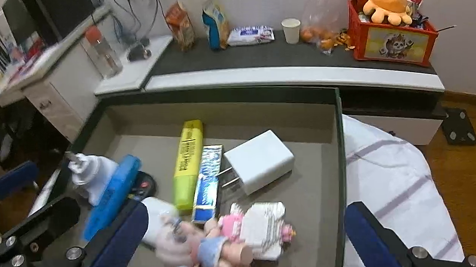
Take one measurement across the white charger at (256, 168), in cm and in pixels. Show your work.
Real size ≈ 4.2 cm
Opposite edges: (242, 143), (265, 185)
Size in pixels = √((265 − 242)² + (185 − 143)²) = 48 px
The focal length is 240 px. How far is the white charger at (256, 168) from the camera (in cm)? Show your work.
Depth = focal length × real size ÷ size in pixels = 240 × 4.2 ÷ 48 = 21.0 cm
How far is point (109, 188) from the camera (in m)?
0.202
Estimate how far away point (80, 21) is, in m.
0.805
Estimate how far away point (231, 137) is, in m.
0.249
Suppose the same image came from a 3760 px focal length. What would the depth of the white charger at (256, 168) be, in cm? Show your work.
Depth = focal length × real size ÷ size in pixels = 3760 × 4.2 ÷ 48 = 329.0 cm
